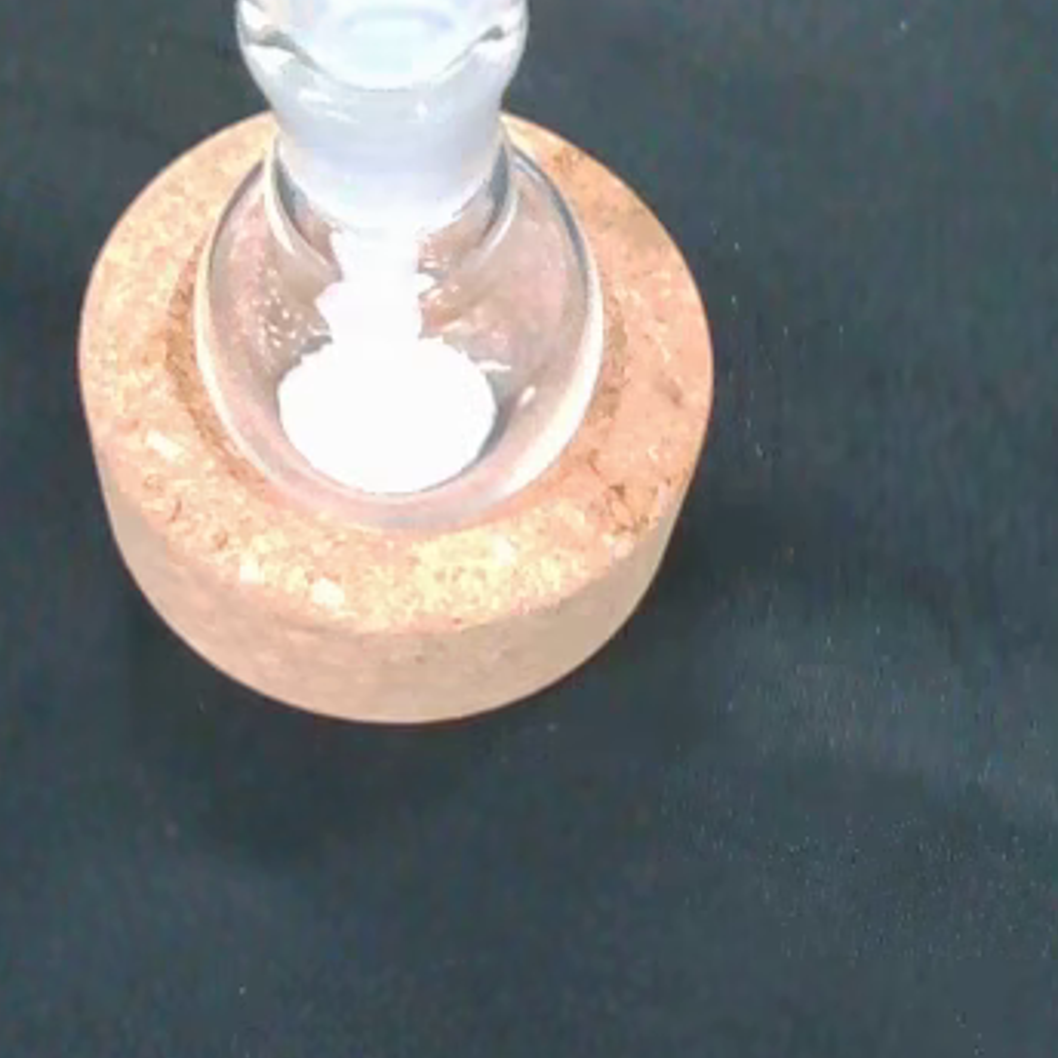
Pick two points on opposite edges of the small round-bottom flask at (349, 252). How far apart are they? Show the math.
Physical size ≈ 4.6 cm
Opposite edges: (208, 249), (590, 258)
Size in pixels = √((590 - 208)² + (258 - 249)²) = 382 px
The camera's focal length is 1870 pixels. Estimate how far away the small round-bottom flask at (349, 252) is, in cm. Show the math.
Distance from the camera = focal length × physical size / size in pixels = 1870 × 4.6 / 382 = 22.5 cm
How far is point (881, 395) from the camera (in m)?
0.272
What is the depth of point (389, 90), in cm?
17.6
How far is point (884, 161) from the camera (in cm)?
29.0
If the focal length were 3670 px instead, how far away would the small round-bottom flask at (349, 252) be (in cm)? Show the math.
Distance from the camera = focal length × physical size / size in pixels = 3670 × 4.6 / 382 = 44.2 cm
